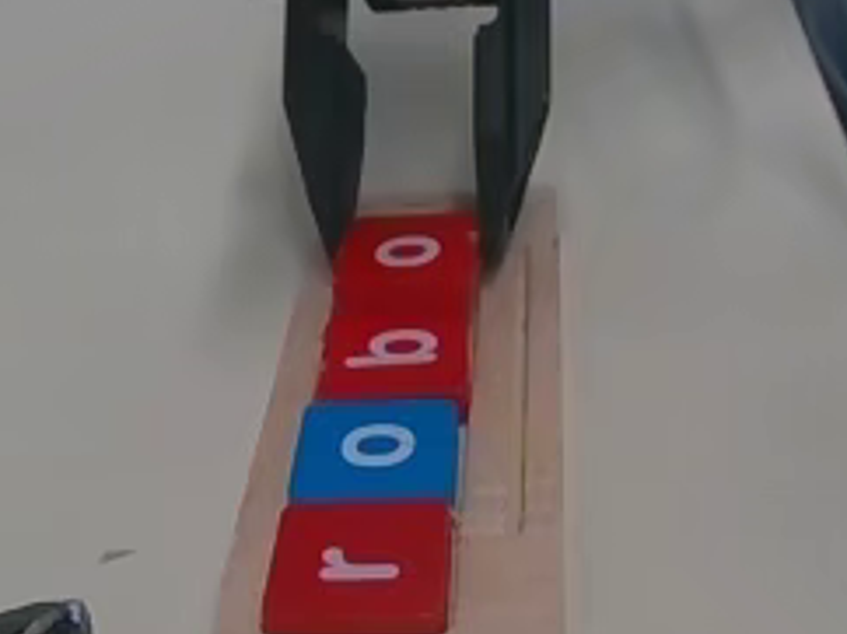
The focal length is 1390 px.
Do you know how wide the blue block is? Use cm. A rough figure will do. Reply in plain English.
Answer:
To grasp the blue block, the gripper must open about 3 cm.
